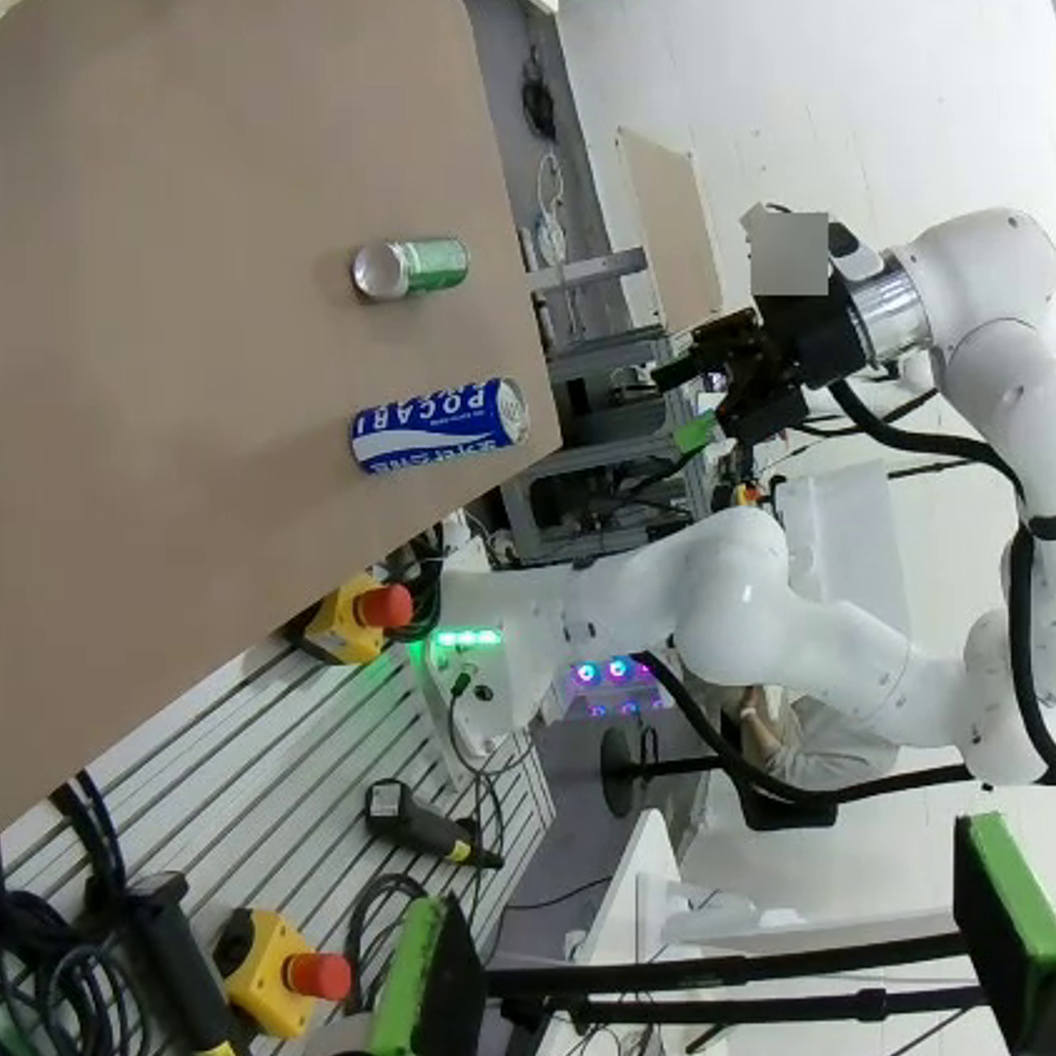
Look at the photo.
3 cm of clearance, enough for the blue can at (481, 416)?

nope

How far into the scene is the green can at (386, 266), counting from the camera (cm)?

about 68.9 cm

